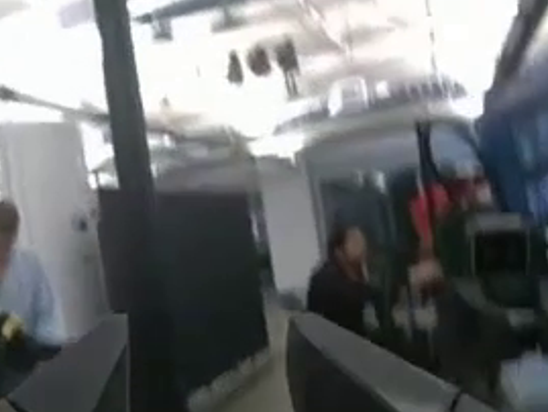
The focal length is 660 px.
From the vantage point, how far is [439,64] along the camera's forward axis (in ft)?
15.71

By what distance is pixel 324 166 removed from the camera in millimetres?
4900

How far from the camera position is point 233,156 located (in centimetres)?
491.0

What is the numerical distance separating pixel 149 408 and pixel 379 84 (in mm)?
4228

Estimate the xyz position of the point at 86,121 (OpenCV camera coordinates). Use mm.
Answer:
(-1320, -599, 4533)

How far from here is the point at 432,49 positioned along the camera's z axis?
476.0 cm

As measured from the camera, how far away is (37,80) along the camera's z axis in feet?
12.36

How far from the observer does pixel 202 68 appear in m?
4.61

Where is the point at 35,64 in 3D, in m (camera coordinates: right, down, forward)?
(-1.404, -0.842, 3.747)

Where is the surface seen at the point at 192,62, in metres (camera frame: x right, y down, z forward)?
(-0.573, -0.991, 4.579)

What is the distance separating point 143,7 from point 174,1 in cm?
17.2

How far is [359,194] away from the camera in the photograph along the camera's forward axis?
4.93 metres

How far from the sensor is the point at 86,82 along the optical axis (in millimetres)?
4074

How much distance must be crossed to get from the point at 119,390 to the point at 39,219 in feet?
14.31

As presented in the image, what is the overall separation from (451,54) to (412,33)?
292 mm

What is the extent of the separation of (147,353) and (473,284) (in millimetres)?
394

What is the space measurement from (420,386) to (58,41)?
12.861 feet

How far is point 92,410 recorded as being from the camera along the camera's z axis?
0.228ft
